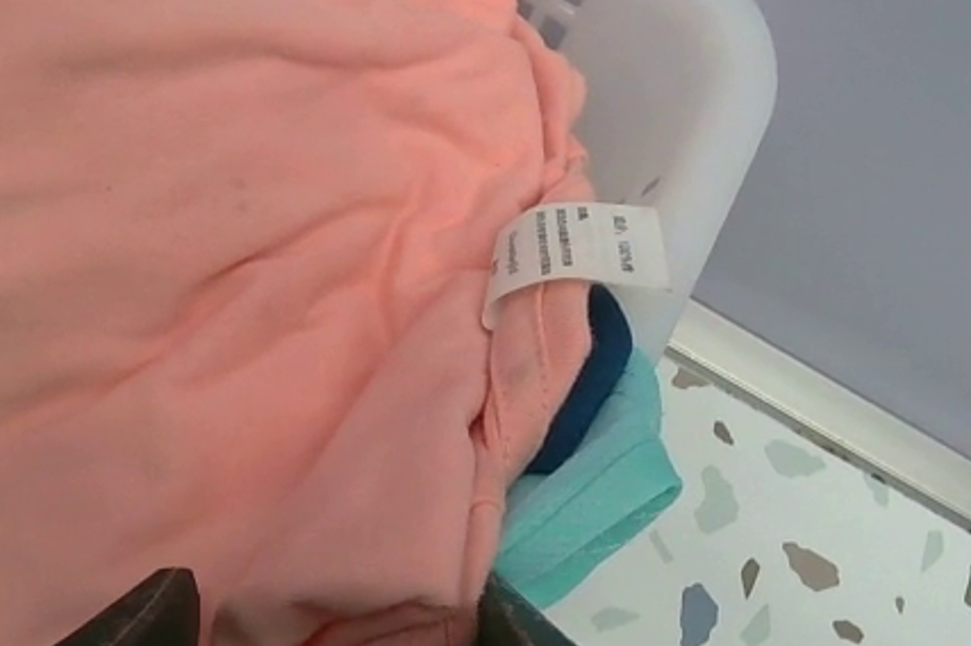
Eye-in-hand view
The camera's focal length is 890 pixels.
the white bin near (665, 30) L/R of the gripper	right
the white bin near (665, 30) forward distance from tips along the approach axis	12.6cm
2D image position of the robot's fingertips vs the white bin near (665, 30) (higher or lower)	lower
